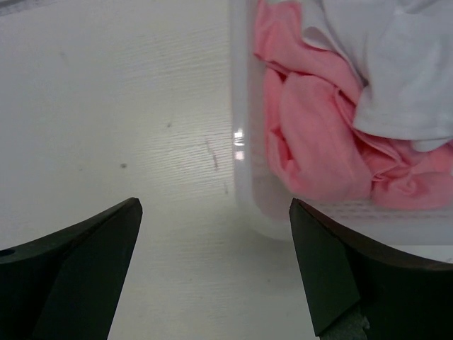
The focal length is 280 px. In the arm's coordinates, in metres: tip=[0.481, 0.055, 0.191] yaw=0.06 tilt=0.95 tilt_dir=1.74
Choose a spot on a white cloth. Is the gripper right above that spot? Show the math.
White cloth: at (395, 42)
Going straight down, the gripper lands at: (242, 197)
Offset right in the image ≈ 0.117 m
Offset up in the image ≈ 0.112 m
Image right, in the arm's axes = (cos(yaw), sin(yaw)) = (cos(0.06), sin(0.06)) = (0.998, 0.060)
Image up, in the arm's axes = (-sin(yaw), cos(yaw)) = (-0.060, 0.998)
Move = offset right × image right + offset up × image up = 0.117 × (0.998, 0.060) + 0.112 × (-0.060, 0.998) = (0.110, 0.119) m
Target = tip + move = (0.481, 0.055) + (0.110, 0.119) = (0.591, 0.174) m
Distance to move = √(0.110² + 0.119²) = 0.162 m
Lined up (within 0.02 m)? 0.162 ≥ 0.02, so no
